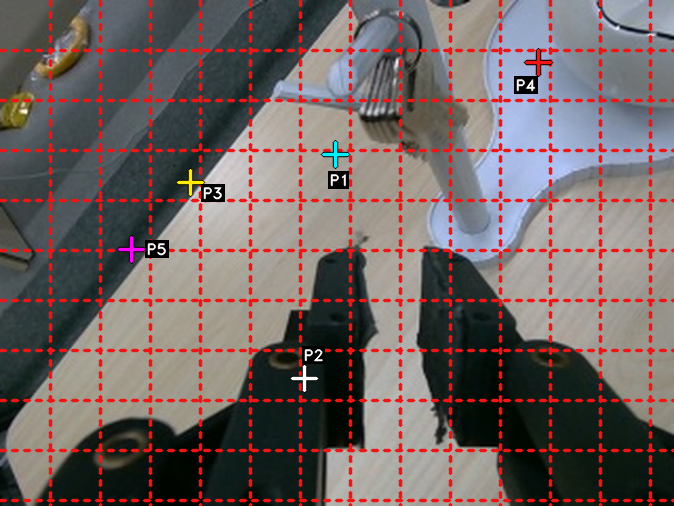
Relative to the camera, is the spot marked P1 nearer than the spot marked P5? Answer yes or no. yes
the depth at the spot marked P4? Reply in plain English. I'd estimate 0.31 m.
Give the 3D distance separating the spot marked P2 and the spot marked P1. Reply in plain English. Just about 0.32 m.
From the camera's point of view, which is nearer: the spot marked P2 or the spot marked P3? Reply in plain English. The spot marked P2 is in front.
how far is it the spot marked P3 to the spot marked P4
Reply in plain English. 1.24 m
